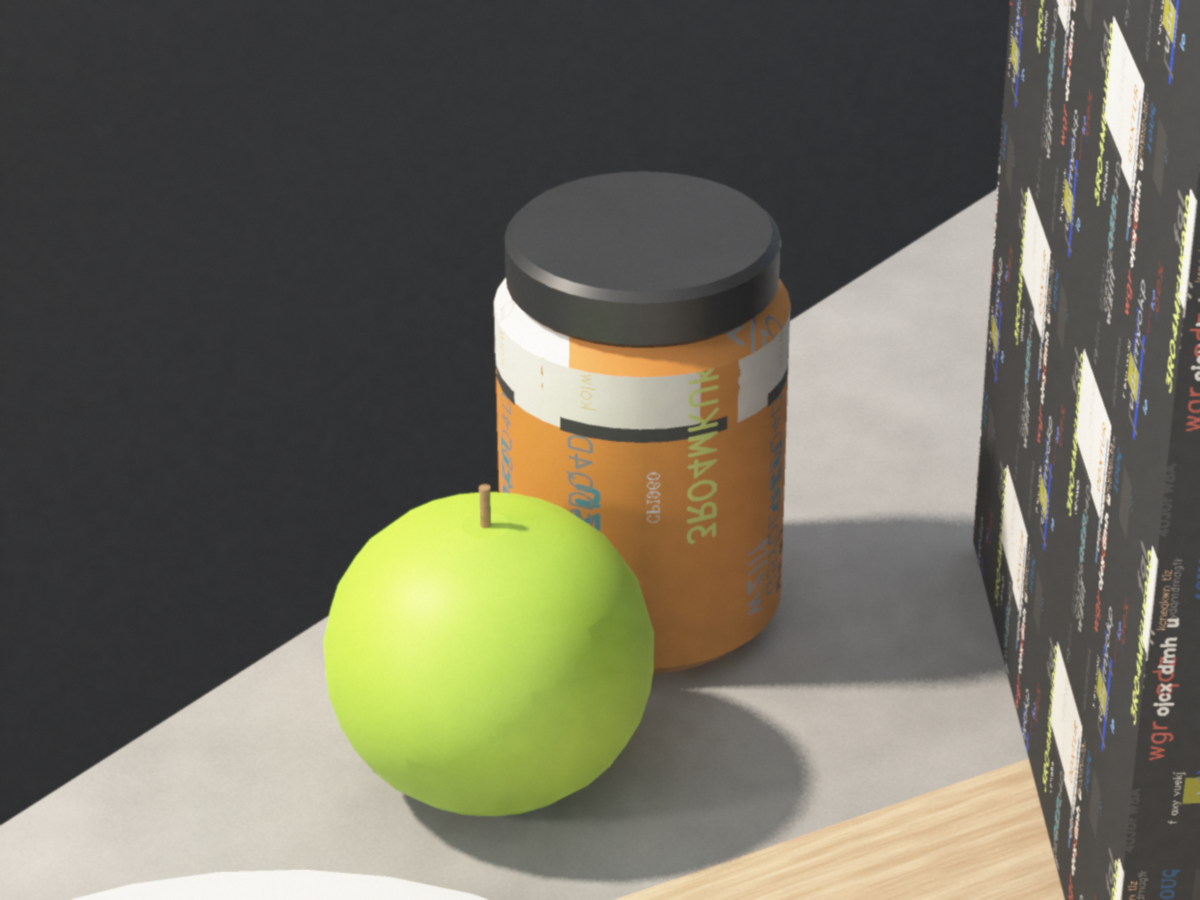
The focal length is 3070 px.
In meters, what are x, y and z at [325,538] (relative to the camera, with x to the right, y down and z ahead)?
(-0.105, 0.034, 1.170)

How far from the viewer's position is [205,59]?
3.380ft

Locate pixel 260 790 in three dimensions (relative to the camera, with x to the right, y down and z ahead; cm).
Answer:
(-8.0, 8.1, 72.7)

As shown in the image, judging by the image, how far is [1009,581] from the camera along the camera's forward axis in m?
0.756

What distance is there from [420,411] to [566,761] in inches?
20.19

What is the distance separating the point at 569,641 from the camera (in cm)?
68.0

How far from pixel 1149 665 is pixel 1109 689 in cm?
3.7

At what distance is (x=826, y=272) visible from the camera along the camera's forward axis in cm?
139.6

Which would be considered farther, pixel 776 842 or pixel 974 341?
pixel 974 341

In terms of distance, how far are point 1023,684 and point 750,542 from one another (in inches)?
2.93

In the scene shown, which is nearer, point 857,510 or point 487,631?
point 487,631

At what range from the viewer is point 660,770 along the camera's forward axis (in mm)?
732

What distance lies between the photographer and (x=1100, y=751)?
25.32 inches

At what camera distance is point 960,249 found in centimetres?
95.8

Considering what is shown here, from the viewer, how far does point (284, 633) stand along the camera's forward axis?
1170mm

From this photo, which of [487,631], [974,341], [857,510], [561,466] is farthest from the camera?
[974,341]

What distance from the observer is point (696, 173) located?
128.6 centimetres

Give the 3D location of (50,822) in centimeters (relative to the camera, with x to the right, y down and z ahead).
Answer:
(-12.8, 8.7, 71.7)

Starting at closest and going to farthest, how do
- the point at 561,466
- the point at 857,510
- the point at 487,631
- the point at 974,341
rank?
the point at 487,631, the point at 561,466, the point at 857,510, the point at 974,341

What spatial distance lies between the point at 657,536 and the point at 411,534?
7.0 centimetres

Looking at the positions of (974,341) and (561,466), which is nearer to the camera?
(561,466)

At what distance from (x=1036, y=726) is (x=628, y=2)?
55.0cm

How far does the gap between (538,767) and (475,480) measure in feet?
1.816
